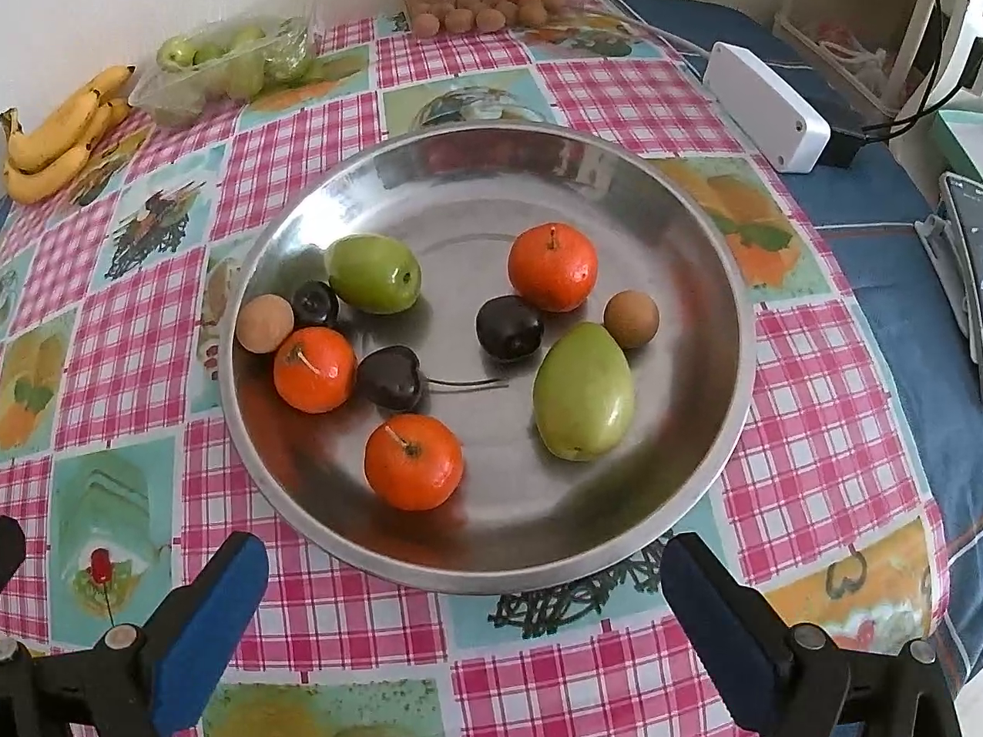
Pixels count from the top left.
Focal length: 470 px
Would a sleeve tailored to the tangerine located at (414,458) be too loose on the metal bowl located at (529,517)?
no
Reading the picture like a line of English text, which of the tangerine located at (414,458) or the small brown round fruit located at (632,316) would you reach first?
the tangerine
Working up from the photo's lower edge, would the small brown round fruit located at (632,316) be met sooner than the tangerine located at (414,458)?
no
If a detector's box slid from the tangerine located at (414,458) onto the small brown round fruit located at (632,316) by mistake, did it slide left or right?
right
Suppose the right arm holds the metal bowl located at (529,517) and the left arm holds the tangerine located at (414,458), each across its width. Which arm has its fingers farther apart, left arm or right arm?
right arm
